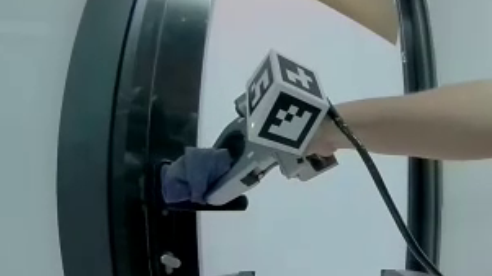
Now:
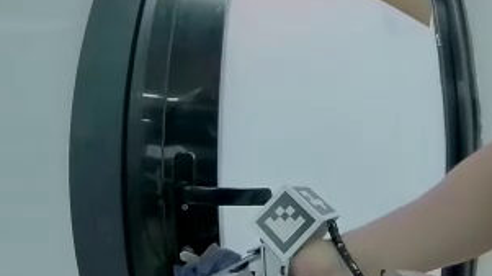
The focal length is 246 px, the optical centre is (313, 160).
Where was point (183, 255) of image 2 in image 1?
[164, 259]
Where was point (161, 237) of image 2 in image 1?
[143, 243]
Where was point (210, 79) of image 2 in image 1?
[191, 90]
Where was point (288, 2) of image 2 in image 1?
[267, 18]
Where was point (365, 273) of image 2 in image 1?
moved
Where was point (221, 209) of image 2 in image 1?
[199, 215]
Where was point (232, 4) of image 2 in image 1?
[214, 19]
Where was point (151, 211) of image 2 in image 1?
[134, 217]
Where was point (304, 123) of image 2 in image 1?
hidden
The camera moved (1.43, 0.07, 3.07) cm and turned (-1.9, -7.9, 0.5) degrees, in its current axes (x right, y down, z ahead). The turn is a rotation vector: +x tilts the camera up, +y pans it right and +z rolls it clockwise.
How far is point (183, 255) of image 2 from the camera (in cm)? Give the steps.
Match in image 1: (164, 259)
Lens distortion: too large to triangulate
Estimated depth ~ 30.6 cm
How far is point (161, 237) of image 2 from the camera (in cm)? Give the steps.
Match in image 1: (143, 243)
Lens distortion: too large to triangulate
Estimated depth ~ 28.9 cm
